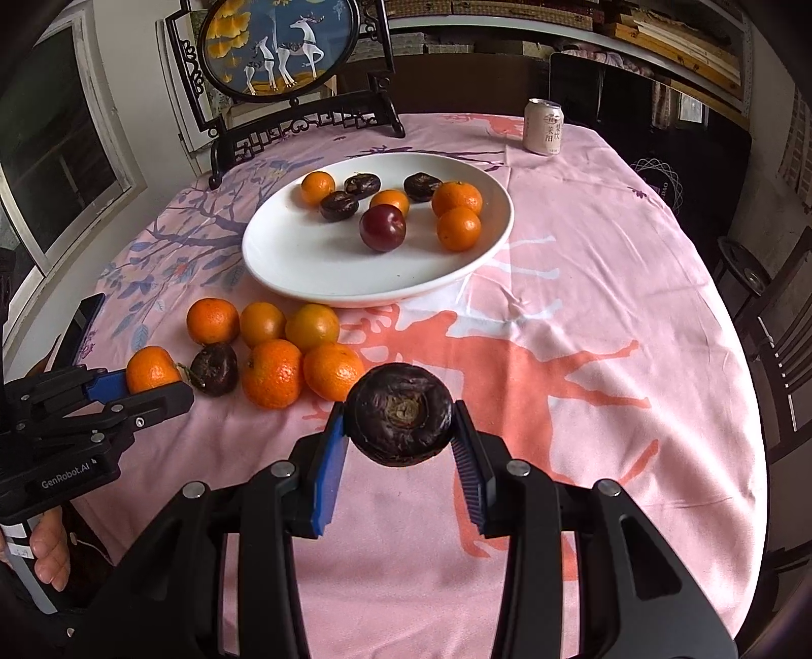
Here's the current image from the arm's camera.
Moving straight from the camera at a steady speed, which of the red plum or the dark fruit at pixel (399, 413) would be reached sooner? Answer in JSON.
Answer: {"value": "the dark fruit"}
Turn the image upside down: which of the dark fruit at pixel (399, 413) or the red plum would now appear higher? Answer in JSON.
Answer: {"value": "the dark fruit"}
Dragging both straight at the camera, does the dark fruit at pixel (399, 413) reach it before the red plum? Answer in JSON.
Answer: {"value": "yes"}
